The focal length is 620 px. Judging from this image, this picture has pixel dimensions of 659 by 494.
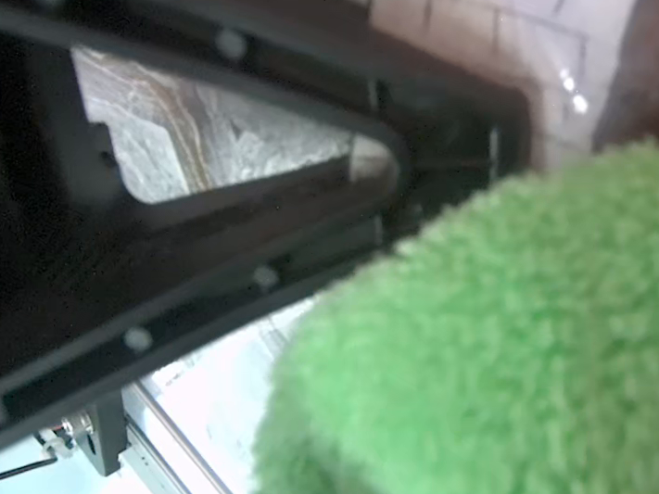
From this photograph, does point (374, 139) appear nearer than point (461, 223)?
No

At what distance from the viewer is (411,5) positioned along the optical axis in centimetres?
8.5

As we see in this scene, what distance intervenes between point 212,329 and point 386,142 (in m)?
0.03

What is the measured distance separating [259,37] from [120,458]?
0.23 metres

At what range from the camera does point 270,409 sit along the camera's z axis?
0.223ft

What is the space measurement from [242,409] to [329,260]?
0.10m

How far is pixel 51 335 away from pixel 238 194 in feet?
0.08

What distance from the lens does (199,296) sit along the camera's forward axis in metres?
0.09

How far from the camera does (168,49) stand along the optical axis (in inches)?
2.92

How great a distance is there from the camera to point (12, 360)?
0.08 meters

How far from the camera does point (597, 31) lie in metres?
0.07

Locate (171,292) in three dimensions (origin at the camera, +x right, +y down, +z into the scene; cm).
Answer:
(-1.8, 0.5, 8.4)

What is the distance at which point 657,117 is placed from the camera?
0.205ft

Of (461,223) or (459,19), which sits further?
(459,19)

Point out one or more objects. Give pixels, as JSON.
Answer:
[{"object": "fluffy green cloth", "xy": [578, 413]}]

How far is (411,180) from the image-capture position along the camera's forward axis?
0.276 feet

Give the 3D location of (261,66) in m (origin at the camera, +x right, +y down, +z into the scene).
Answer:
(-0.007, -0.020, 0.077)
